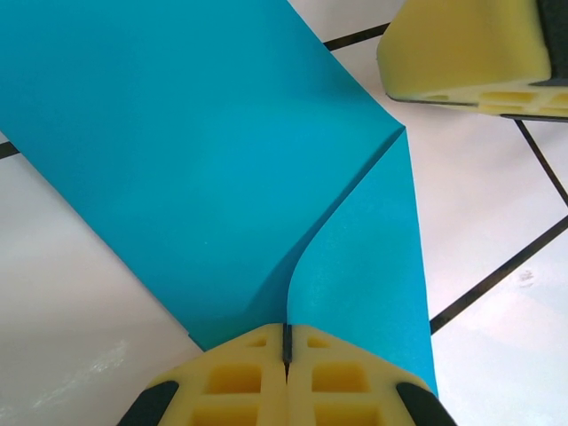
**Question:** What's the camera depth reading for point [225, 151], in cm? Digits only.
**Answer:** 10.6

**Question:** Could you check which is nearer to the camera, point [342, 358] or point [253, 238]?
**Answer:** point [342, 358]

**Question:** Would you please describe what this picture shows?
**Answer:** Yellow gripper fingers are at the edge of a piece of blue paper lying on a white surface with black lines, with another yellow and black object at the upper right.

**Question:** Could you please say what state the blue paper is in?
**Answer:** Partly folded over

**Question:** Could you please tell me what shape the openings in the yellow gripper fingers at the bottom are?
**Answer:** The openings are roughly rectangular with rounded corners.

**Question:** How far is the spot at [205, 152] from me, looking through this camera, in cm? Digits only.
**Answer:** 10.4

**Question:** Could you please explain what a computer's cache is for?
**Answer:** A cache keeps frequently used data close at hand so the computer can get to it faster.

